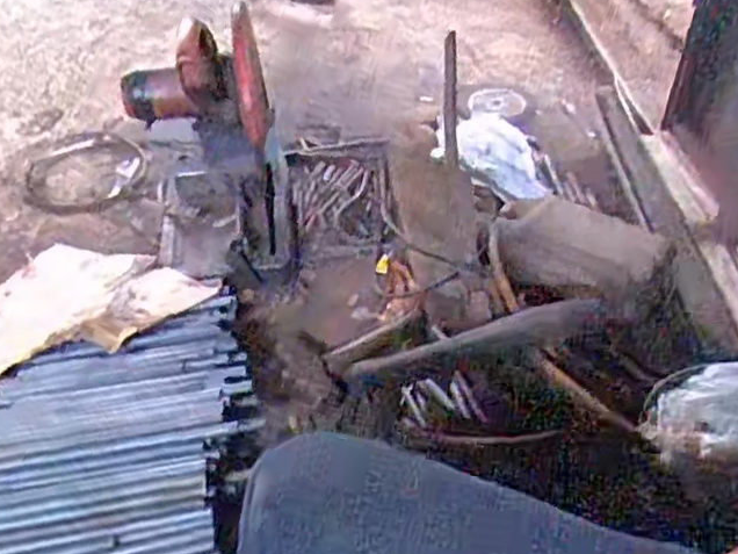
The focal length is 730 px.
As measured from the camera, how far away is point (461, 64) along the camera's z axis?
208.3cm

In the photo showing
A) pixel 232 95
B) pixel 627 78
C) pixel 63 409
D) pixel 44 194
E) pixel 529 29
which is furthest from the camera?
pixel 529 29

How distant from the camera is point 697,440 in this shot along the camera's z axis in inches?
36.02

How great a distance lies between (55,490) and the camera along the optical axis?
97.0 cm

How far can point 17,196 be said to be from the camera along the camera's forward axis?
67.05 inches

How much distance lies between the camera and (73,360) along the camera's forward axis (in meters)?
1.14

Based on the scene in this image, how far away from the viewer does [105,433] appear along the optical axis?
3.333 ft

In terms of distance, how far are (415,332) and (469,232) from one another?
33.5cm

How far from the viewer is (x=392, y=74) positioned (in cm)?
199.3

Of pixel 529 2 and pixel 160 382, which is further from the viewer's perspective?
pixel 529 2

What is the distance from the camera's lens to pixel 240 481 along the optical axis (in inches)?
38.88

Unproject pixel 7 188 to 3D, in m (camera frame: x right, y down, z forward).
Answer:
(-0.841, -0.205, 1.715)

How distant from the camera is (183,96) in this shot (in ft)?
4.44

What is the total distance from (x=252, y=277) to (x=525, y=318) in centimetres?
55.6

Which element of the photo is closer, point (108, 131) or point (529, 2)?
point (108, 131)

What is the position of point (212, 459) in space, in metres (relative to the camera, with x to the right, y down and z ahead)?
(-0.210, 0.245, 0.985)

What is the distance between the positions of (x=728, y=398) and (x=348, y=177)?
984mm

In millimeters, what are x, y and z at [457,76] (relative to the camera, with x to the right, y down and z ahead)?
(253, -571, 2093)

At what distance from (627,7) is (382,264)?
1.40 m

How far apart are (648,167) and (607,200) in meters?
0.17

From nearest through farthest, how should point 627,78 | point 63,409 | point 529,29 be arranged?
point 63,409 < point 627,78 < point 529,29

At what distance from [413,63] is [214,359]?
3.822 feet

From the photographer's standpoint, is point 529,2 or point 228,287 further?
point 529,2
